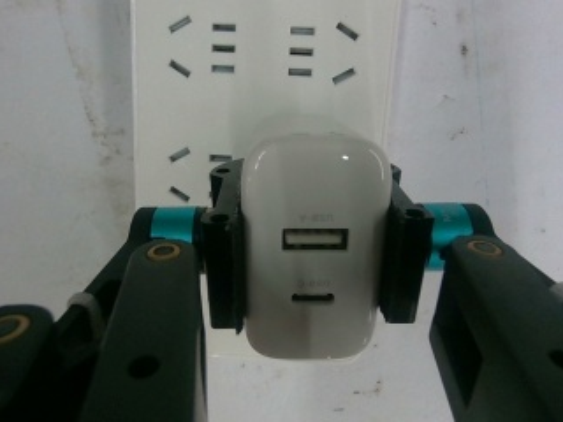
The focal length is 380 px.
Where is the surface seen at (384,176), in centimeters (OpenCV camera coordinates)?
(2.4, -0.8, 8.9)

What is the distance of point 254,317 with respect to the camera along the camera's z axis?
9.7 centimetres

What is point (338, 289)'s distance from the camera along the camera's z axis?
0.311 ft

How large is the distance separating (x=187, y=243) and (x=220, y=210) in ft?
0.04

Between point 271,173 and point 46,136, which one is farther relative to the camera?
point 46,136

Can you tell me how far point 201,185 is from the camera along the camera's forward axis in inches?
5.13

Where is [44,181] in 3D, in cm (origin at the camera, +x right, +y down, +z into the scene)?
(-10.1, -1.2, 16.0)

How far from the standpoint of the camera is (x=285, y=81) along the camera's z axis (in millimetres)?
123

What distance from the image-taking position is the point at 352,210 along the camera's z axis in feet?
0.29

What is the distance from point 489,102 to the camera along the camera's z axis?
153 millimetres

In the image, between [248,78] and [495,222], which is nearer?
[248,78]

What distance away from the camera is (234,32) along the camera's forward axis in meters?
0.12

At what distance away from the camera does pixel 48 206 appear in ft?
0.53

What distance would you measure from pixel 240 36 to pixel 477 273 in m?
0.10

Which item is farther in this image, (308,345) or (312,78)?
(312,78)

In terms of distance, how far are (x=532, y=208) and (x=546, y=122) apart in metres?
0.04

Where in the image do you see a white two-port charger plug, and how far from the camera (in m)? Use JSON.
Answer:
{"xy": [314, 238], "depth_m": 0.091}

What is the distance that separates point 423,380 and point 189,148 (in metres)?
0.15
